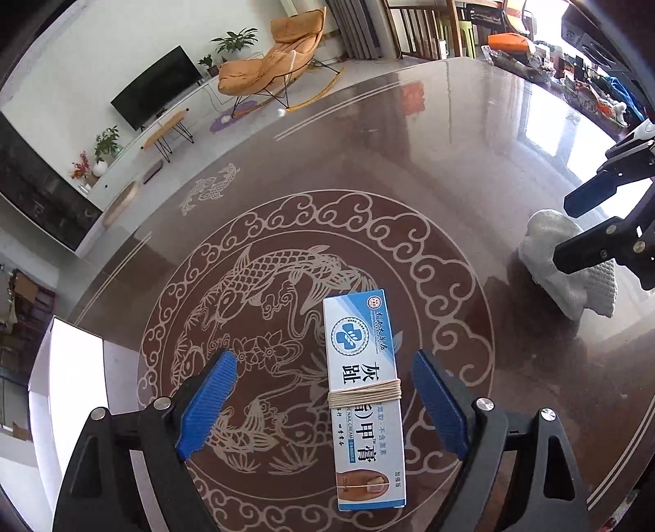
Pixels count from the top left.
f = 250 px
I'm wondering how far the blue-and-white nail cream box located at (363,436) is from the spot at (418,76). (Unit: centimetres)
~55.4 cm

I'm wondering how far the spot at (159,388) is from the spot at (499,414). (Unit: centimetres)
~29.9 cm

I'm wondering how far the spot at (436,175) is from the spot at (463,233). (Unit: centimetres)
~7.7 cm

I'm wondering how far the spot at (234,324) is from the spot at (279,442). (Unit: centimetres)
~11.3 cm

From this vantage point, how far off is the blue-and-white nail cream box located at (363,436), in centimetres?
Roughly 12.8 cm from the viewpoint.

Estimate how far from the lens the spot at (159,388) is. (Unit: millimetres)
About 222 mm.

